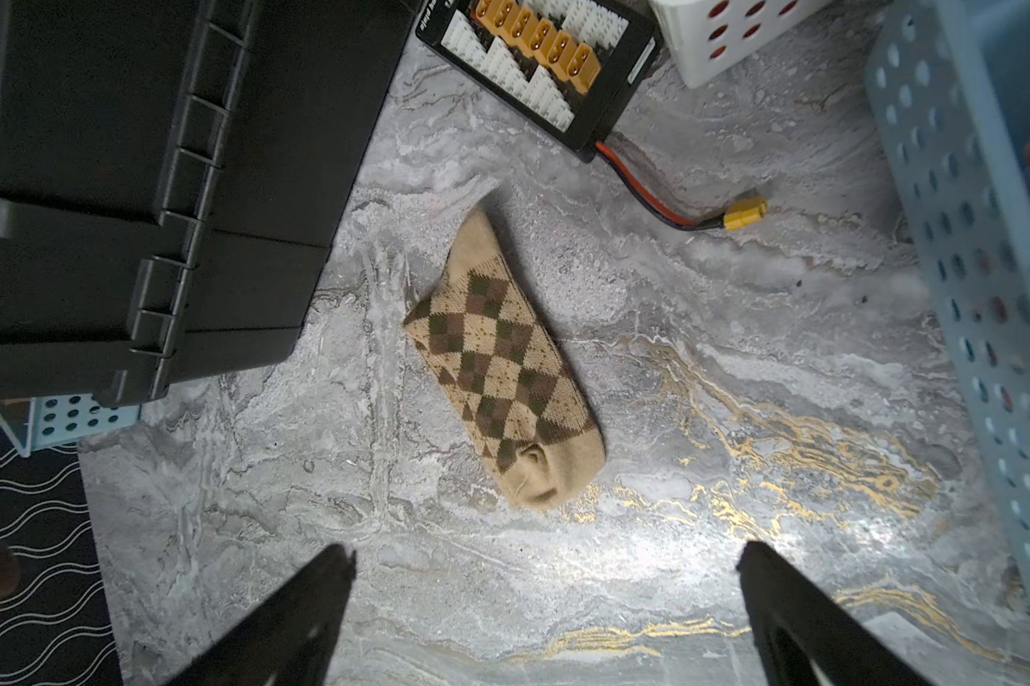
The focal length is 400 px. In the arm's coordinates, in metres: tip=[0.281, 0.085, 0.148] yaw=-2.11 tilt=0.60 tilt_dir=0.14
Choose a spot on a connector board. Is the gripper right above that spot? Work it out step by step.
Connector board: at (541, 60)
Where the gripper would land: (652, 435)
Offset right in the image ≈ -0.058 m
Offset up in the image ≈ 0.194 m
Image right, in the arm's axes = (cos(yaw), sin(yaw)) = (cos(-2.11), sin(-2.11)) = (-0.513, -0.858)
Image up, in the arm's axes = (-sin(yaw), cos(yaw)) = (0.858, -0.513)
Move = offset right × image right + offset up × image up = -0.058 × (-0.513, -0.858) + 0.194 × (0.858, -0.513) = (0.196, -0.050) m
New position = tip + move = (0.281, 0.085) + (0.196, -0.050) = (0.477, 0.035) m
Distance to move = √(0.196² + (-0.050)²) = 0.202 m
Lined up (within 0.02 m)? 0.202 ≥ 0.02, so no
